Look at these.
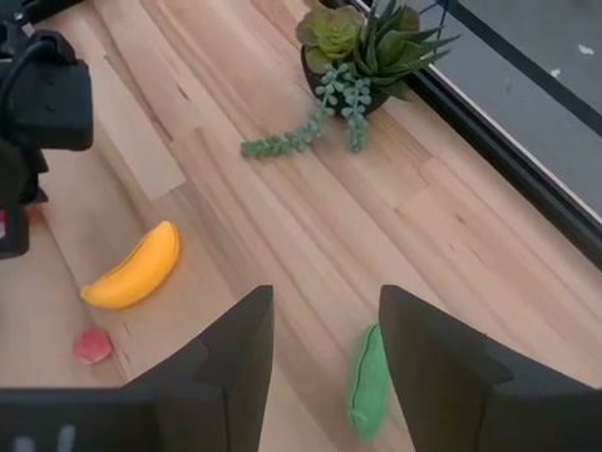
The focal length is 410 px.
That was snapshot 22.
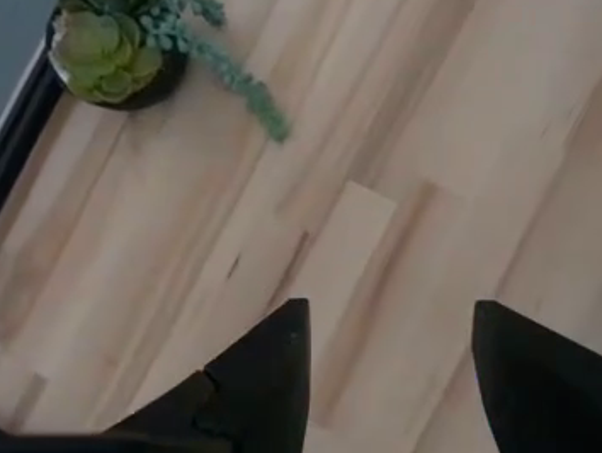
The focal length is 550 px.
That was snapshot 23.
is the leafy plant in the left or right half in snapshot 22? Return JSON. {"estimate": "right"}
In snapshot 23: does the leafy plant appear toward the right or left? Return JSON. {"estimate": "left"}
